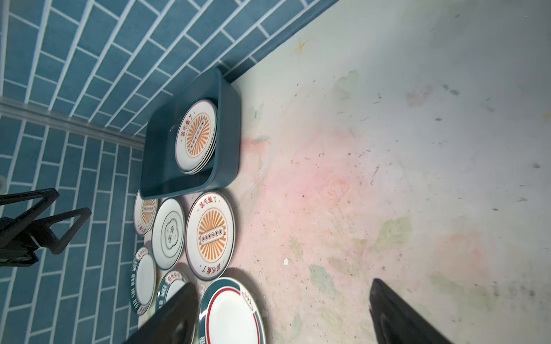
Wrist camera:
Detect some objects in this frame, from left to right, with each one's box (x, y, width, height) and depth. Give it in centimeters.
1. white plate: [130, 247, 26, 69]; 59.9 cm
2. white plate: [134, 191, 24, 45]; 65.6 cm
3. blue plastic bin: [140, 68, 101, 131]; 57.2 cm
4. white plate: [152, 198, 33, 72]; 55.9 cm
5. white plate: [156, 270, 33, 40]; 49.4 cm
6. white plate: [175, 99, 41, 73]; 49.2 cm
7. white plate: [185, 191, 50, 90]; 44.9 cm
8. white plate: [198, 277, 68, 67]; 38.2 cm

